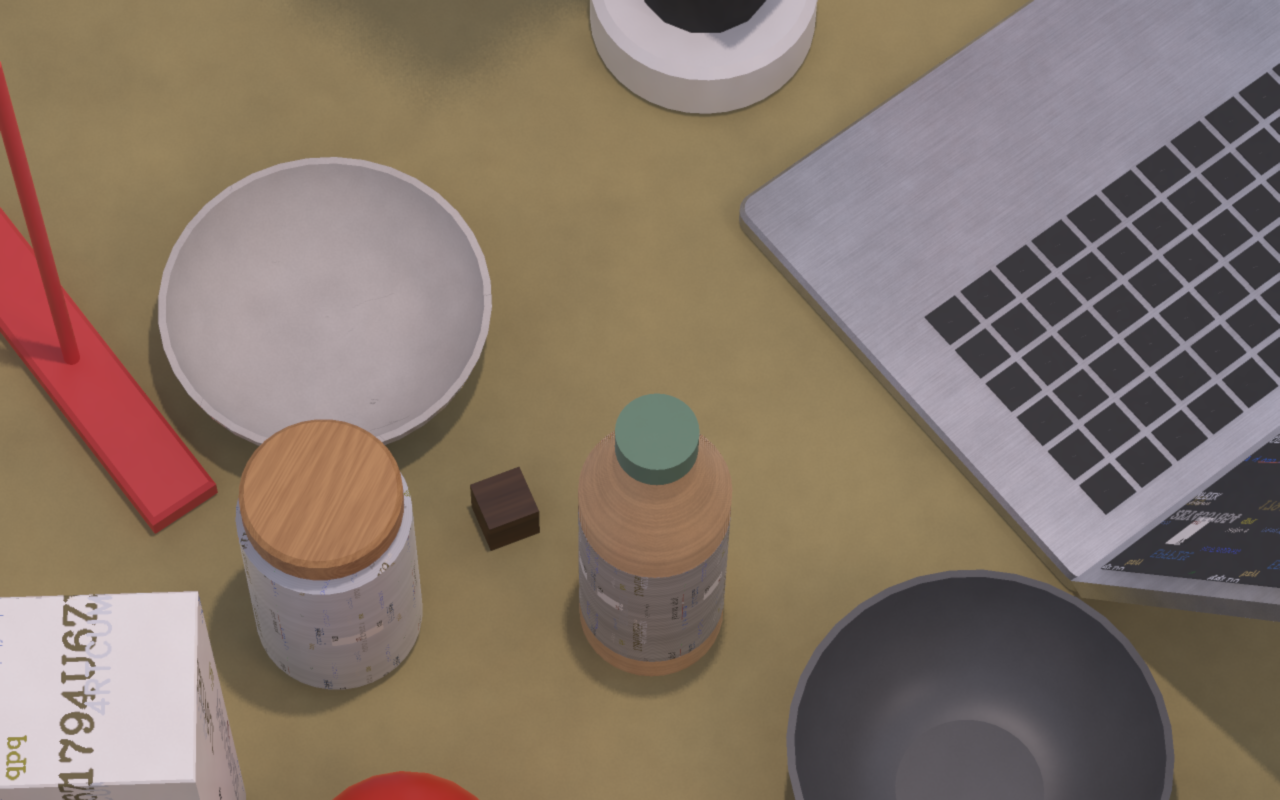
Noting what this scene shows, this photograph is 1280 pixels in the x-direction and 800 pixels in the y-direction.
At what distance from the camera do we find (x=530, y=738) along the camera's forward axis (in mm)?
1475

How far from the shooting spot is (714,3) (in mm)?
1554

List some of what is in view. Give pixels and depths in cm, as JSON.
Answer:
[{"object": "cube", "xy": [505, 508], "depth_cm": 149.4}, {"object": "jar", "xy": [330, 554], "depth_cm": 137.8}]

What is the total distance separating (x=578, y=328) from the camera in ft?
5.095

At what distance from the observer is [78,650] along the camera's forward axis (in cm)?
127.6

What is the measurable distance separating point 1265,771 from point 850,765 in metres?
0.161

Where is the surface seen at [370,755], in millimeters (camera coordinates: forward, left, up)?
(1471, 104, -137)

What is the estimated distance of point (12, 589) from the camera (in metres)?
1.500

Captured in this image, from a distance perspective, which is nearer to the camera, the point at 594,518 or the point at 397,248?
the point at 594,518

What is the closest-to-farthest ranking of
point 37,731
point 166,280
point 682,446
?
1. point 37,731
2. point 682,446
3. point 166,280

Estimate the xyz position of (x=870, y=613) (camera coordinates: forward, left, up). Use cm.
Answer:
(145.1, -8.8, -8.1)

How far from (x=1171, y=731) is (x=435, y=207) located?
1.192 ft

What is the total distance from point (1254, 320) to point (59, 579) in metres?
0.489

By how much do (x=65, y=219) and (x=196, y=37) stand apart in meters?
0.101

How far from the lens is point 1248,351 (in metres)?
1.538

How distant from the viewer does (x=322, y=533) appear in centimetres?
138.1

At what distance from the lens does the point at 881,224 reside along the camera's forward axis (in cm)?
156.2

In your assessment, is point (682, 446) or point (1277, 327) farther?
point (1277, 327)
